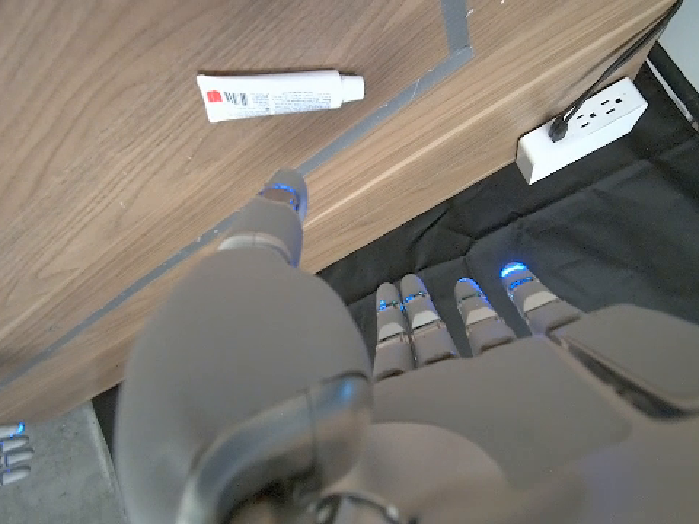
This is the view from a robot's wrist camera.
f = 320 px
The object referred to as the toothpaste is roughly 4.7 inches long.
